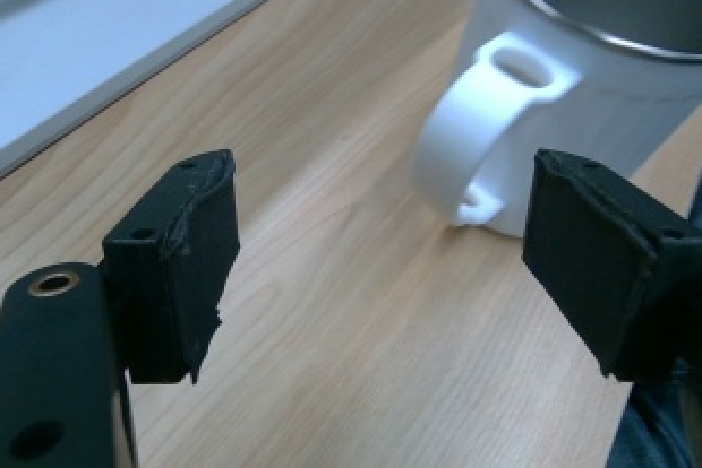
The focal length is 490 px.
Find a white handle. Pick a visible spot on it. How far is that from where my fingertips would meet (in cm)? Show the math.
Where the fingertips would meet: pixel (370, 175), depth ≈ 10.8 cm
White handle: pixel (512, 80), depth ≈ 14.5 cm
Ahead = object depth - fingertip depth = 14.5 - 10.8 = 3.7 cm
Right of the fingertips ≈ 4.4 cm
Down from the fingertips ≈ -3.0 cm
Total distance = √(ahead² + right² + down²) = √(3.7² + 4.4² + (-3.0)²) = 6.5 cm
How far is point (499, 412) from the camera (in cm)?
16.9
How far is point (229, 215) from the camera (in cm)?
9.8
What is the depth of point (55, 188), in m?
0.202
